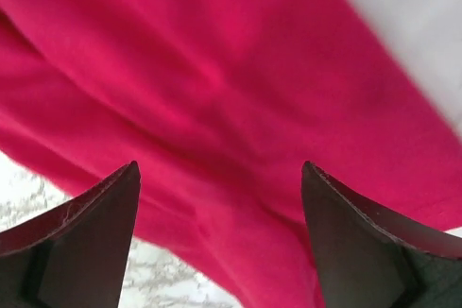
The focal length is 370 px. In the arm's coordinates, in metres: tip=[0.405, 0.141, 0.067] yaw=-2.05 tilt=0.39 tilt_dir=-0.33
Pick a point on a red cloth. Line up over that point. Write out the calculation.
Red cloth: at (107, 30)
Spot straight below the gripper: (225, 122)
Offset right in the picture ≈ -0.053 m
Offset up in the picture ≈ 0.047 m
Picture right, in the arm's axes = (cos(yaw), sin(yaw)) = (cos(-2.05), sin(-2.05)) = (-0.461, -0.887)
Picture up, in the arm's axes = (-sin(yaw), cos(yaw)) = (0.887, -0.461)
Move = offset right × picture right + offset up × picture up = -0.053 × (-0.461, -0.887) + 0.047 × (0.887, -0.461) = (0.066, 0.025) m
Target = tip + move = (0.405, 0.141) + (0.066, 0.025) = (0.471, 0.166) m
Length of the move = √(0.066² + 0.025²) = 0.071 m
Lined up before moving (within 0.02 m)? 0.071 ≥ 0.02, so no
